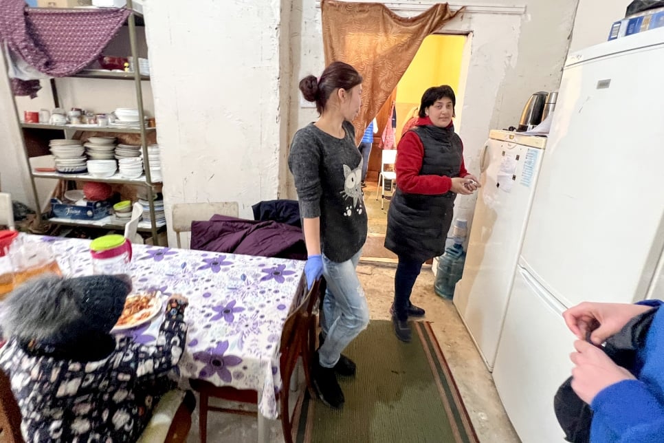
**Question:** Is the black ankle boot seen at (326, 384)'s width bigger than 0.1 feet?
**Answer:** yes

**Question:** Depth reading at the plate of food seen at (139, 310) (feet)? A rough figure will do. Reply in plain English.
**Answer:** I'd estimate 4 feet.

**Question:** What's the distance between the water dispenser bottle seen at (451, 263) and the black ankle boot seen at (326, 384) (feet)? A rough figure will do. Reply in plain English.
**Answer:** It's about 4 feet.

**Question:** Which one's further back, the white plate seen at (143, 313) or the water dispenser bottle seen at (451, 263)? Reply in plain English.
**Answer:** The water dispenser bottle, it's more distant.

